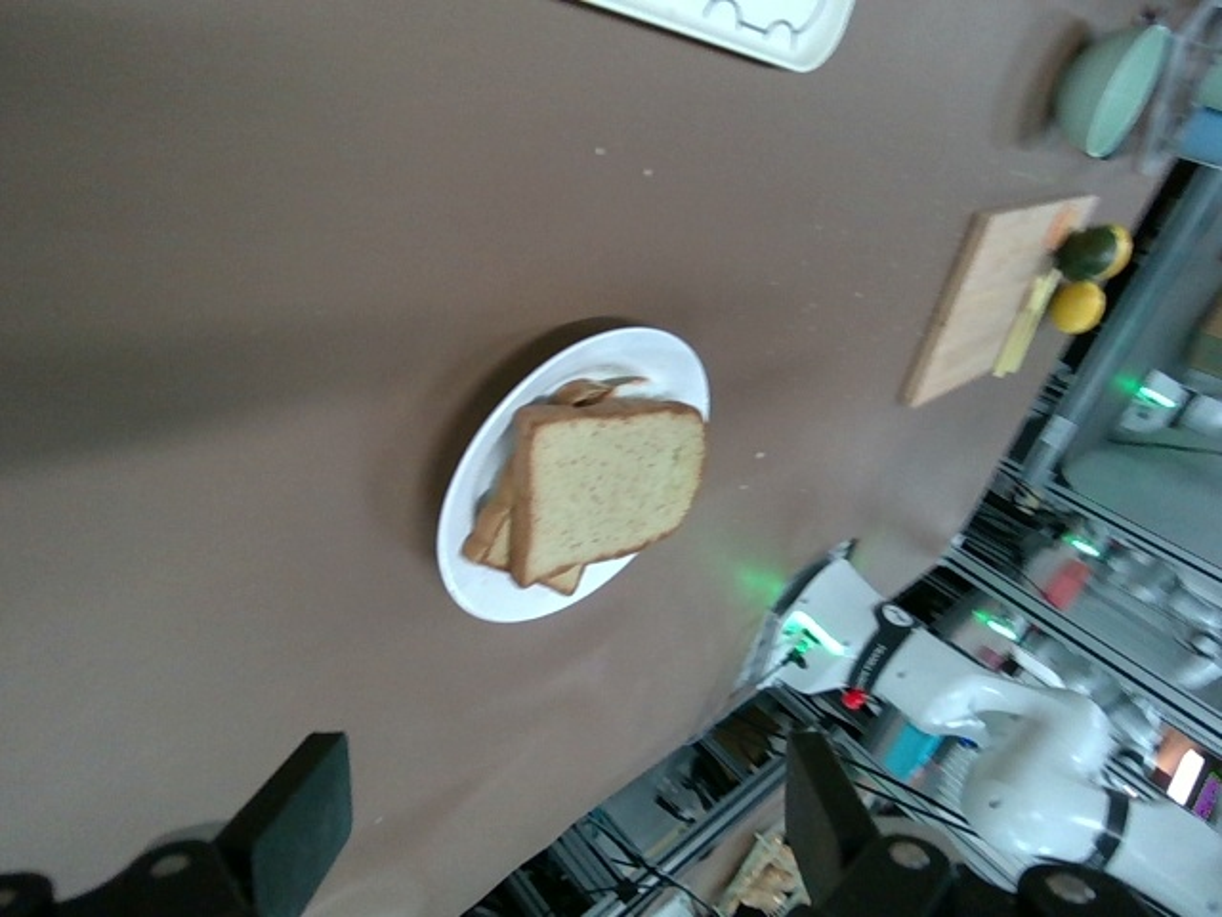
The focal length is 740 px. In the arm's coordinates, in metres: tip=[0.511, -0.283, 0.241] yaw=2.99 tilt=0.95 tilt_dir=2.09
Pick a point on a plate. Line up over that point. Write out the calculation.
Plate: at (659, 369)
Spot straight below the gripper: (187, 308)
Error right in the image ≈ 0.243 m
Error up in the image ≈ -0.141 m
Image right, in the arm's axes = (cos(yaw), sin(yaw)) = (cos(2.99), sin(2.99)) = (-0.989, 0.151)
Image up, in the arm's axes = (-sin(yaw), cos(yaw)) = (-0.151, -0.989)
Move = error right × image right + error up × image up = 0.243 × (-0.989, 0.151) + (-0.141) × (-0.151, -0.989) = (-0.219, 0.176) m
Target = tip + move = (0.511, -0.283) + (-0.219, 0.176) = (0.292, -0.107) m
Length of the move = √((-0.219)² + 0.176²) = 0.281 m
Lined up already (within 0.02 m)? 0.281 ≥ 0.02, so no
